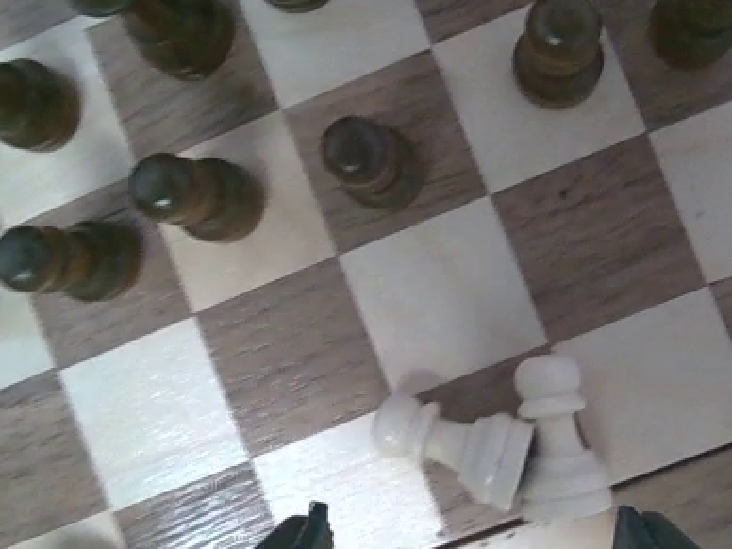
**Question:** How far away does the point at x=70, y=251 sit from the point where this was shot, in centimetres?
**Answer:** It's 13.1 centimetres away.

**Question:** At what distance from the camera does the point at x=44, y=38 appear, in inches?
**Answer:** I'd say 6.0 inches.

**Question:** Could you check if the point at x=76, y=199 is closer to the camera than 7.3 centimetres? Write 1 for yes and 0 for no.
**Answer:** 0

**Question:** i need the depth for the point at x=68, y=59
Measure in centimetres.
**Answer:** That's 15.2 centimetres.

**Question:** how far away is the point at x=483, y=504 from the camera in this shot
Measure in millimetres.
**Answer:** Approximately 135 millimetres.

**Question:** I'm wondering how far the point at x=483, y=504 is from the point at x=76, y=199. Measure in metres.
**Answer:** Approximately 0.099 metres.

